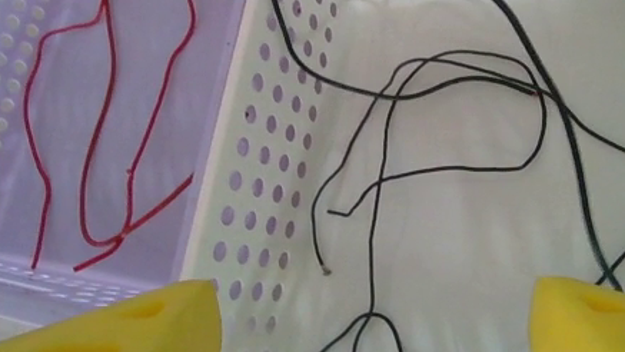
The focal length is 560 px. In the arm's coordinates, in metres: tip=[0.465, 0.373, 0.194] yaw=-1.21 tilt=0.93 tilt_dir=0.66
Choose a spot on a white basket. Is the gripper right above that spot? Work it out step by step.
White basket: pixel (251, 123)
Spot straight below the gripper: (525, 327)
Gap right in the picture ~ -0.098 m
Gap up in the picture ~ 0.085 m
Picture right, in the arm's axes = (cos(yaw), sin(yaw)) = (cos(-1.21), sin(-1.21)) = (0.353, -0.936)
Picture up, in the arm's axes = (-sin(yaw), cos(yaw)) = (0.936, 0.353)
Move = gap right * picture right + gap up * picture up = -0.098 * (0.353, -0.936) + 0.085 * (0.936, 0.353) = (0.045, 0.122) m
Target = tip + move = (0.465, 0.373) + (0.045, 0.122) = (0.510, 0.495) m
Distance to move = sqrt(0.045**2 + 0.122**2) = 0.130 m
Lined up (within 0.02 m)? 0.130 >= 0.02, so no
